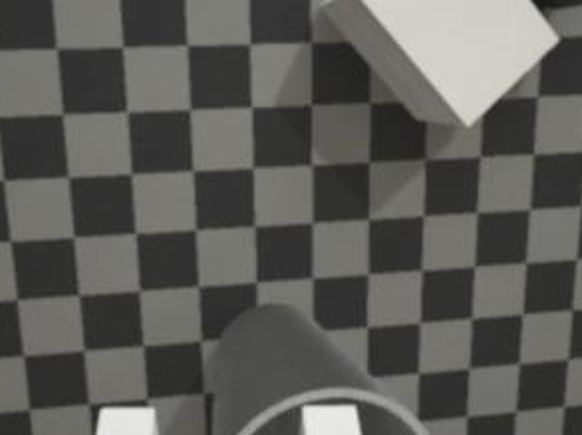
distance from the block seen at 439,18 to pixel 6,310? 8.4 inches.
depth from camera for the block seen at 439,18 8.6 inches.
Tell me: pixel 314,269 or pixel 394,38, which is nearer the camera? Pixel 394,38.
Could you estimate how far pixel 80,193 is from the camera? 9.8 inches.
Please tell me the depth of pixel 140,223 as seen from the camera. 10.1 inches.
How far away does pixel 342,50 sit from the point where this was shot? 10.2 inches.
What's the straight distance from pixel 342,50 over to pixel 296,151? 1.9 inches.
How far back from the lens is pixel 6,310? 10.0 inches.
